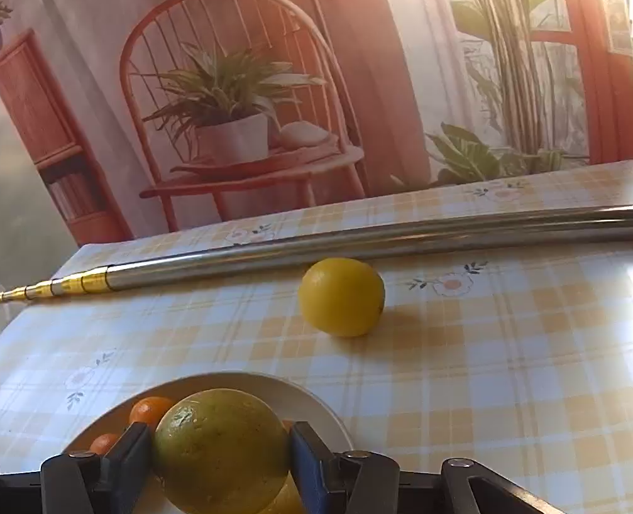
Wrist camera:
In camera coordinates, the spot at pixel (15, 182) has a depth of 111.6 centimeters.
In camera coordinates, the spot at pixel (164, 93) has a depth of 80.6 centimeters.
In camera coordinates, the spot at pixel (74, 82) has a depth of 81.4 centimeters.
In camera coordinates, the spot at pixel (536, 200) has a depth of 43.6 centimeters.
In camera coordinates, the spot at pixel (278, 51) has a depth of 72.7 centimeters.
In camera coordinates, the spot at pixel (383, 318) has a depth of 34.0 centimeters.
